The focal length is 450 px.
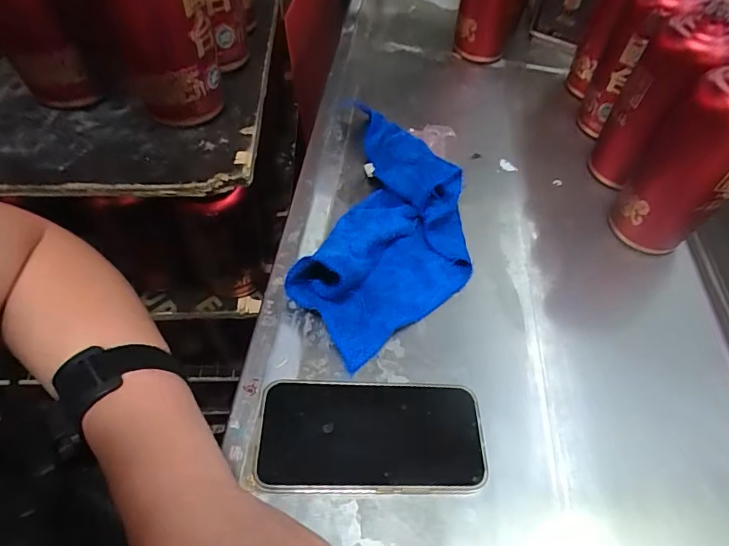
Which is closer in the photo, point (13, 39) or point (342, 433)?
point (342, 433)

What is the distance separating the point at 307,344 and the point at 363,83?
15.91 inches

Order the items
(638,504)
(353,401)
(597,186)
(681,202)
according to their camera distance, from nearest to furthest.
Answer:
1. (353,401)
2. (681,202)
3. (638,504)
4. (597,186)

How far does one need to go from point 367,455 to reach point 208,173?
274 mm

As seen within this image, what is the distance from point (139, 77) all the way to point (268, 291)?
0.234 meters

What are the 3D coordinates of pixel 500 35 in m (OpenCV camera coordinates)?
(0.205, -0.355, 0.684)

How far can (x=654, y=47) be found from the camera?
0.440 meters

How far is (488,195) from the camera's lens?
19.74 inches

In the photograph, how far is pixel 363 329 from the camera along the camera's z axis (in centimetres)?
36.9

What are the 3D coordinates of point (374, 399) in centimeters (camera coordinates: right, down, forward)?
(0.7, 9.3, 32.6)

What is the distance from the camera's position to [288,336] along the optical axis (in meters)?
0.366

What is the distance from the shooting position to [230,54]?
489mm

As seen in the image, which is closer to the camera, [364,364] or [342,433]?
[342,433]

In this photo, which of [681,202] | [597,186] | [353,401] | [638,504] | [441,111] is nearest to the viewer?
[353,401]

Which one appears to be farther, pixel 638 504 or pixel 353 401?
pixel 638 504

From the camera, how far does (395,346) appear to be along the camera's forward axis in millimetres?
367

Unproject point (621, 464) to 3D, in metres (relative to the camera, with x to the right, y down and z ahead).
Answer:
(0.273, 0.204, 0.459)

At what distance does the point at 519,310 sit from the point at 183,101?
0.360m

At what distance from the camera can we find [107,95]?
465mm

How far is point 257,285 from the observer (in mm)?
565

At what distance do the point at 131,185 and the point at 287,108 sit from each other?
0.388 m

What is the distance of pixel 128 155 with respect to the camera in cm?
41.9

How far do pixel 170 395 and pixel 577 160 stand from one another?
1.640 ft
